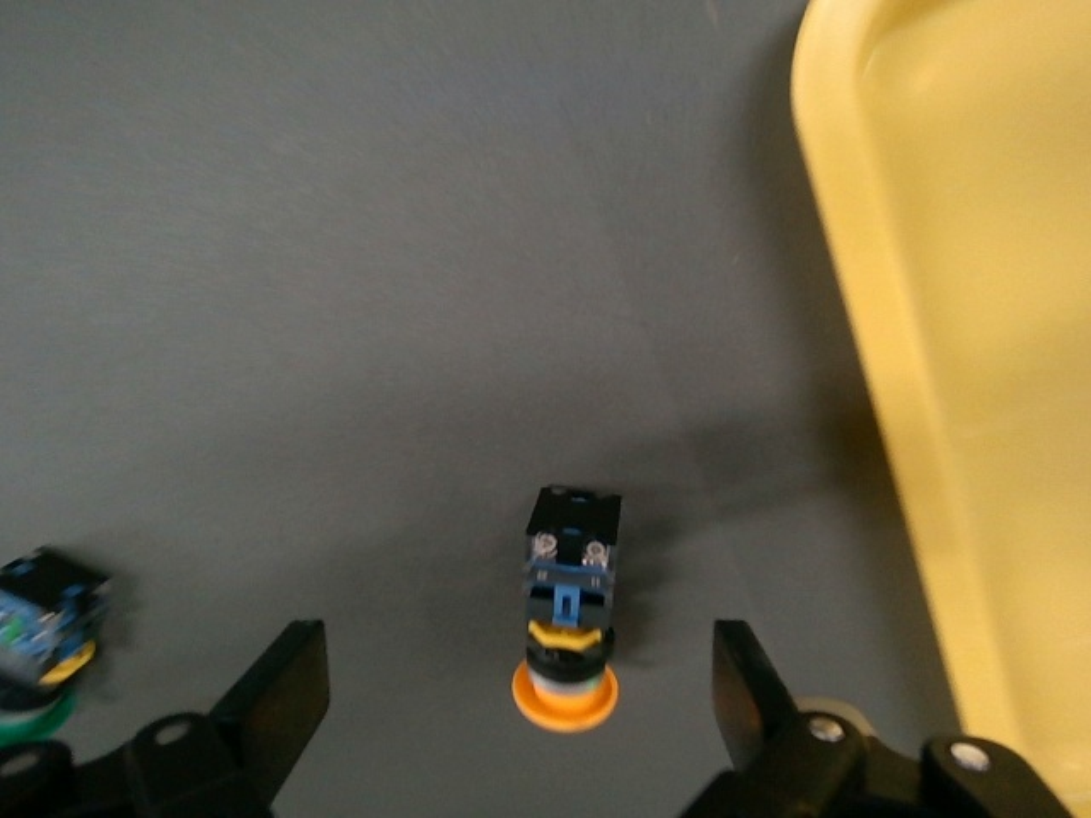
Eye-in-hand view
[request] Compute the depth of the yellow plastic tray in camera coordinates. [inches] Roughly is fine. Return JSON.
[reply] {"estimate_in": 7}
